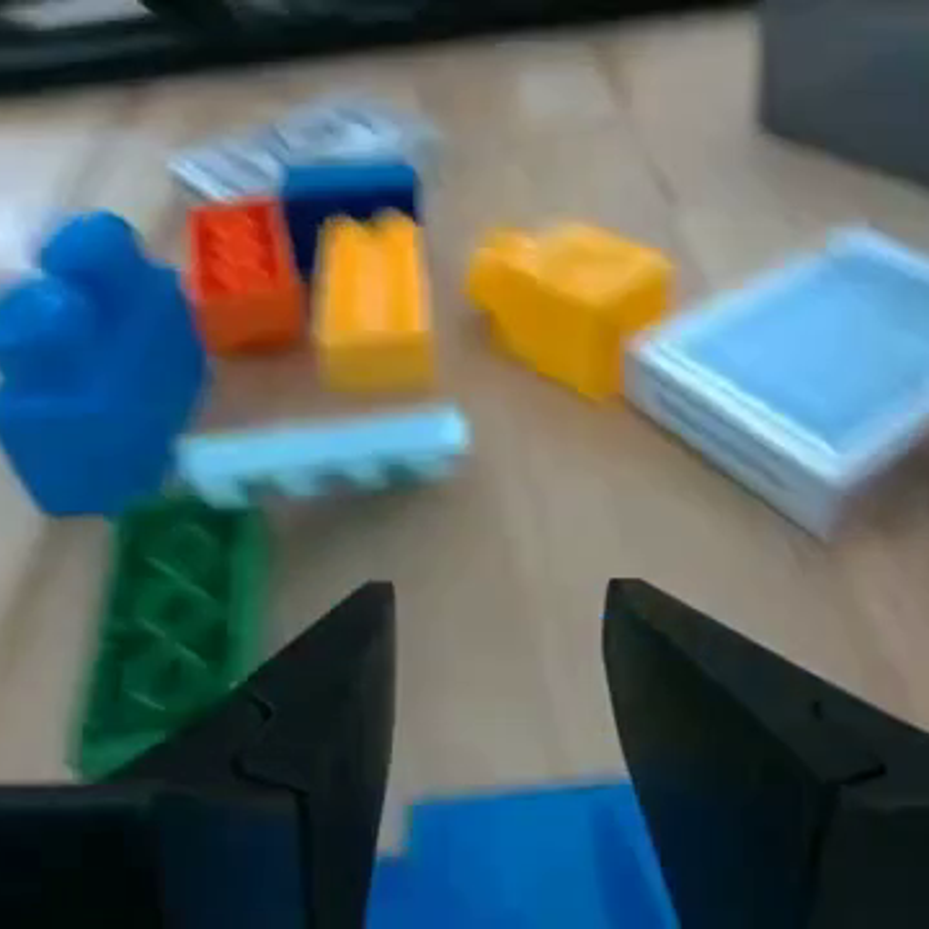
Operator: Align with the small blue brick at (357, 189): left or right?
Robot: In this image, the small blue brick at (357, 189) sits on the gripper's left.
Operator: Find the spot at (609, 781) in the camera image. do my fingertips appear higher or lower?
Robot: In the camera image, the fingertips appear higher than the spot at (609, 781).
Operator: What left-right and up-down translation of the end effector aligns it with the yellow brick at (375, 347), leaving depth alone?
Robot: In the wrist camera view, aligning the jaws with the yellow brick at (375, 347) takes a move of 2.3 cm to the left and 0.5 cm up.
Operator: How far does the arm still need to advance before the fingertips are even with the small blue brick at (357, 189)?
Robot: The forward distance from the fingertips along the tool axis to the small blue brick at (357, 189) is 19.4 cm.
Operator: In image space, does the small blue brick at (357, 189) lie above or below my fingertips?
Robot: The small blue brick at (357, 189) appears above the fingertips in the image.
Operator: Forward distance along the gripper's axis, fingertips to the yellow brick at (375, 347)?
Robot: Counting only the direction the gripper points, the yellow brick at (375, 347) is ahead of the jaw tips by 13.6 cm.
